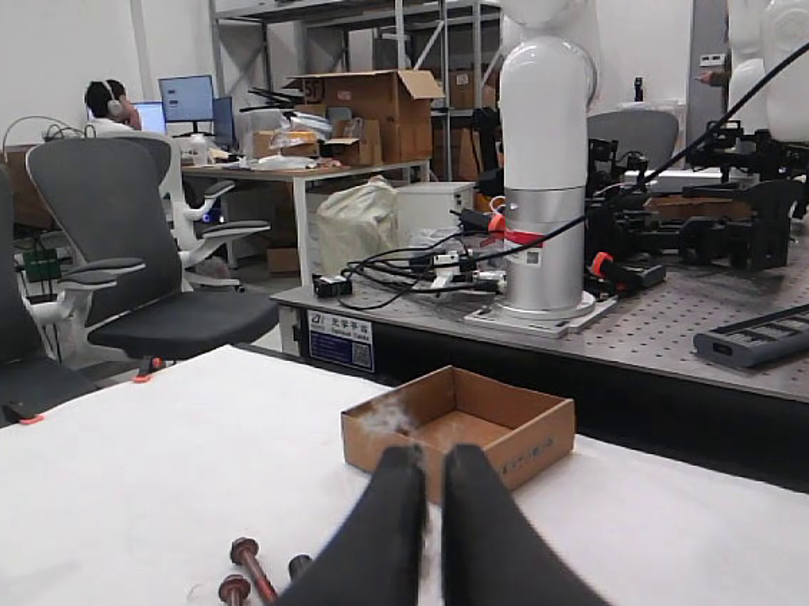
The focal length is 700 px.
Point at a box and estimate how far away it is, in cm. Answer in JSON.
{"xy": [453, 407], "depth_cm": 74.4}
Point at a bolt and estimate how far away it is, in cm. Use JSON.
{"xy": [245, 550], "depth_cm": 51.1}
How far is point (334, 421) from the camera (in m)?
0.719
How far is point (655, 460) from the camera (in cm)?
62.0
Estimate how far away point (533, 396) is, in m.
0.694
